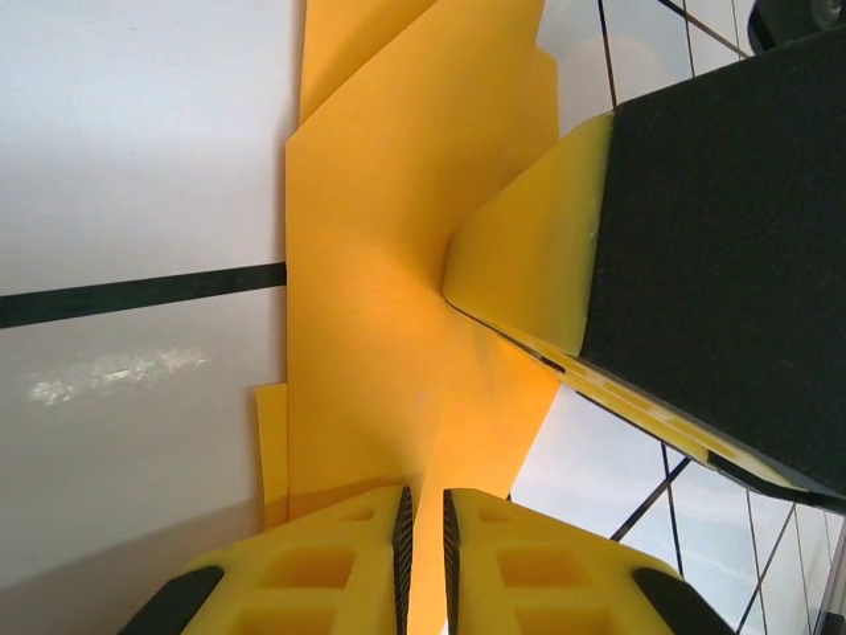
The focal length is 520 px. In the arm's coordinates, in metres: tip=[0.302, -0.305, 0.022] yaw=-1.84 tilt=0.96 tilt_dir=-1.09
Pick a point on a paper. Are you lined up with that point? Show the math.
Paper: at (384, 265)
Where the gripper would land if it went straight down: (378, 499)
Offset right in the image ≈ -0.001 m
Offset up in the image ≈ 0.046 m
Image right, in the arm's axes = (cos(yaw), sin(yaw)) = (cos(-1.84), sin(-1.84)) = (-0.266, -0.964)
Image up, in the arm's axes = (-sin(yaw), cos(yaw)) = (0.964, -0.266)
Move = offset right × image right + offset up × image up = -0.001 × (-0.266, -0.964) + 0.046 × (0.964, -0.266) = (0.045, -0.011) m
Target = tip + move = (0.302, -0.305) + (0.045, -0.011) = (0.347, -0.316) m
Length of the move = √(0.045² + (-0.011)²) = 0.046 m
Lined up (within 0.02 m)? 0.046 ≥ 0.02, so no
